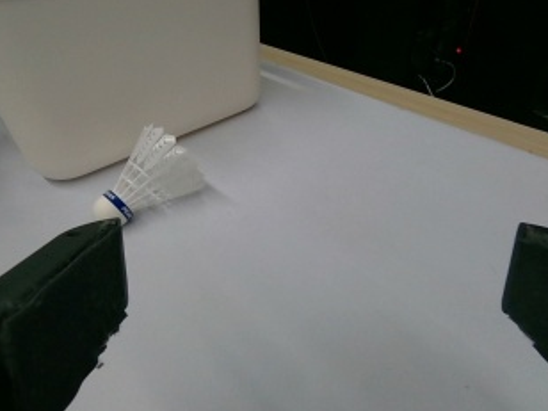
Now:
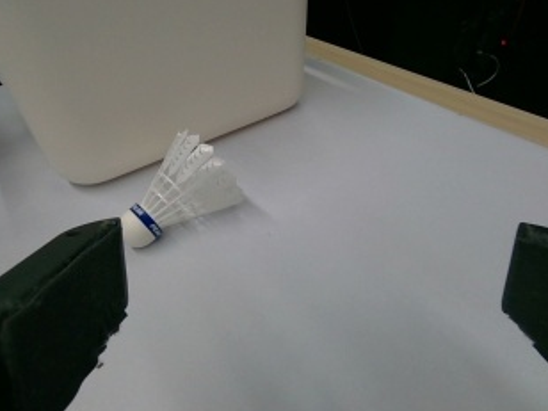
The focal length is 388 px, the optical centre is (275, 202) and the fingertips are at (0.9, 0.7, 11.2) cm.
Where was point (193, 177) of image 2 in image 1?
[158, 163]
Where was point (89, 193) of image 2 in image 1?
[65, 187]
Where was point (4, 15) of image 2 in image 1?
out of view
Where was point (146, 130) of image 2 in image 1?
[116, 128]
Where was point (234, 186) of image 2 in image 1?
[197, 172]
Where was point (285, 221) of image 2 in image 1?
[250, 207]
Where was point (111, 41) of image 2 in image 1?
[81, 47]
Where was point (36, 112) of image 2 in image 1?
[14, 112]
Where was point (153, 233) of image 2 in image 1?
[125, 216]
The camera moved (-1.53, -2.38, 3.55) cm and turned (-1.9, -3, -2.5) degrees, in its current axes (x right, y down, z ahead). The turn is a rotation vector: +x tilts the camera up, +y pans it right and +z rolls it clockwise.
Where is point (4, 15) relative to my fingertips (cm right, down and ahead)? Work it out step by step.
In image 1: out of view, so can't triangulate
Estimated depth ≈ 21.2 cm
Right of the camera ≈ -15.0 cm
Down from the camera ≈ -10.4 cm
Offset = (right, down, depth) - fingertips = (-15.0, -10.4, 21.2) - (0.9, 0.7, 11.2) = (-15.9, -11.1, 10.0) cm
If I closed now, would that point be between the fingertips? no
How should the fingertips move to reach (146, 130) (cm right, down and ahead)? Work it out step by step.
In image 1: (116, 128)
Lens distortion: small
Corrected for the turn = (116, 128) rotated by (1.9, 3, 2.5) degrees = (142, 110)
Parallax in y = 110 - 130 = -20 px
Pixels from centre = 110 - 202 = -92 px
Depth = (focal length · move down - pixels from centre · move ahead) / parallax = (388 · (-2.38) - (-92) · 3.55) / (-20) = (-923.44 - (-326.6)) / (-20) = -596.84 / (-20) = 29.8 cm
Right of the camera = (x - centre x) · depth / focal length = (146 - 275) · 29.8 / 388 = -9.9 cm
Down from the camera = (y - centre y) · depth / focal length = (130 - 202) · 29.8 / 388 = -5.5 cm
Offset = (right, down, depth) - fingertips = (-9.9, -5.5, 29.8) - (0.9, 0.7, 11.2) = (-10.8, -6.2, 18.6) cm
If I closed now, would that point be between the fingertips? no
